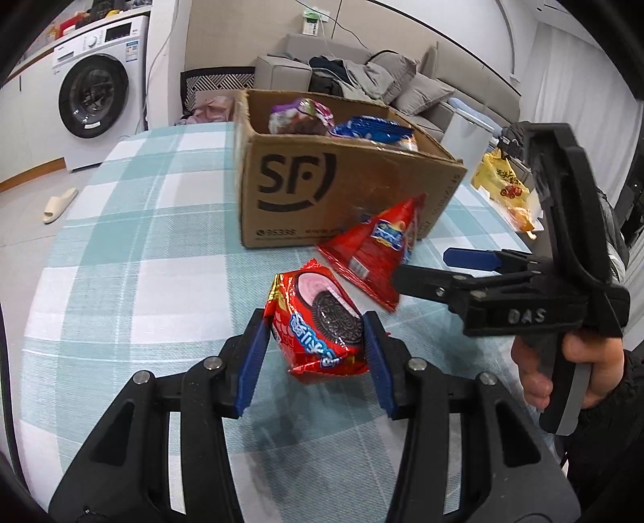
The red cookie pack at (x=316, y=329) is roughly 4.2cm across.
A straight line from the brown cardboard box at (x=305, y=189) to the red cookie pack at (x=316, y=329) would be 13.6cm long.
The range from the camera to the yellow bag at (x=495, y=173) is 78.7cm.
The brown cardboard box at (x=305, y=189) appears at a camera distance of 20.7cm.
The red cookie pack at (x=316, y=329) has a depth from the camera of 10.3cm.
